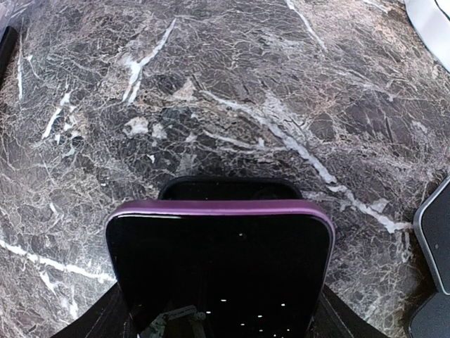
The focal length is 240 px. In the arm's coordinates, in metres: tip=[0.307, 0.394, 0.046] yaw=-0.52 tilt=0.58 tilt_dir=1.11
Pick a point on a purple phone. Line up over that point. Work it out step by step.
Purple phone: pixel (217, 267)
Going straight down, the gripper lands at: (219, 292)
Error right in the picture: about 0.001 m
Error up in the picture: about 0.018 m
Picture right, in the arm's axes = (cos(yaw), sin(yaw)) = (cos(-0.52), sin(-0.52)) = (0.868, -0.497)
Picture up, in the arm's axes = (-sin(yaw), cos(yaw)) = (0.497, 0.868)
Move = error right * picture right + error up * picture up = 0.001 * (0.868, -0.497) + 0.018 * (0.497, 0.868) = (0.010, 0.015) m
Target = tip + move = (0.307, 0.394) + (0.010, 0.015) = (0.317, 0.409) m
Length of the move = sqrt(0.010^2 + 0.015^2) = 0.018 m
Already lined up (within 0.02 m)? 0.018 < 0.02, so yes
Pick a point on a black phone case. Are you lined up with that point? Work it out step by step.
Black phone case: pixel (228, 186)
Going straight down, the gripper lands at: (219, 292)
Error right in the picture: about 0.004 m
Error up in the picture: about 0.047 m
Picture right, in the arm's axes = (cos(yaw), sin(yaw)) = (cos(-0.52), sin(-0.52)) = (0.868, -0.497)
Picture up, in the arm's axes = (-sin(yaw), cos(yaw)) = (0.497, 0.868)
Move = error right * picture right + error up * picture up = 0.004 * (0.868, -0.497) + 0.047 * (0.497, 0.868) = (0.027, 0.039) m
Target = tip + move = (0.307, 0.394) + (0.027, 0.039) = (0.334, 0.433) m
Length of the move = sqrt(0.027^2 + 0.039^2) = 0.047 m
Lined up (within 0.02 m)? 0.047 >= 0.02, so no
